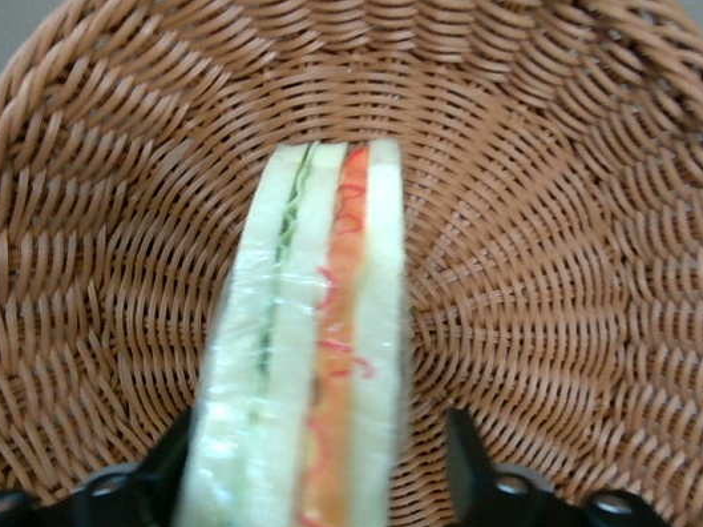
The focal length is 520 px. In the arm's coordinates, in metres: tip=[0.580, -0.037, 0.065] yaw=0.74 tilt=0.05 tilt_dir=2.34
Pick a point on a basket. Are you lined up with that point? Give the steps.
Basket: at (597, 200)
Spot straight below the gripper: (331, 426)
Gap right in the picture ≈ 0.106 m
Gap up in the picture ≈ 0.070 m
Picture right, in the arm's axes = (cos(yaw), sin(yaw)) = (cos(0.74), sin(0.74)) = (0.738, 0.674)
Picture up, in the arm's axes = (-sin(yaw), cos(yaw)) = (-0.674, 0.738)
Move = gap right * picture right + gap up * picture up = 0.106 * (0.738, 0.674) + 0.070 * (-0.674, 0.738) = (0.031, 0.123) m
New position = tip + move = (0.580, -0.037) + (0.031, 0.123) = (0.611, 0.086) m
Length of the move = sqrt(0.031^2 + 0.123^2) = 0.127 m
Lined up (within 0.02 m)? 0.127 >= 0.02, so no
